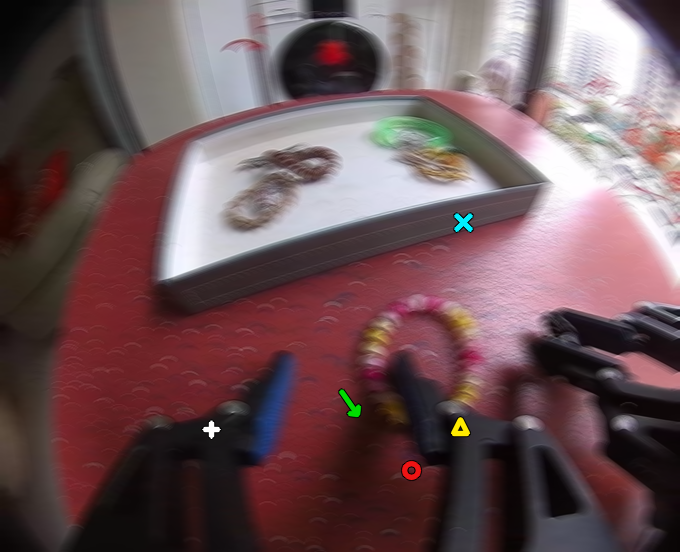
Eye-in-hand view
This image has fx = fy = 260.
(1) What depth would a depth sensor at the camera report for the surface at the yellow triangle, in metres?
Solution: 0.066 m
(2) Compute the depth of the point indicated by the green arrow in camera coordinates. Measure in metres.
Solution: 0.116 m
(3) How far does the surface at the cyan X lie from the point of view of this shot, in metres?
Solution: 0.163 m
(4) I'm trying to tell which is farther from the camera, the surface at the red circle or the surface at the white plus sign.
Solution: the surface at the red circle
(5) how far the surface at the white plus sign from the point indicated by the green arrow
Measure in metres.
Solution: 0.072 m
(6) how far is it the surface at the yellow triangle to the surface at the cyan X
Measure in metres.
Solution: 0.140 m
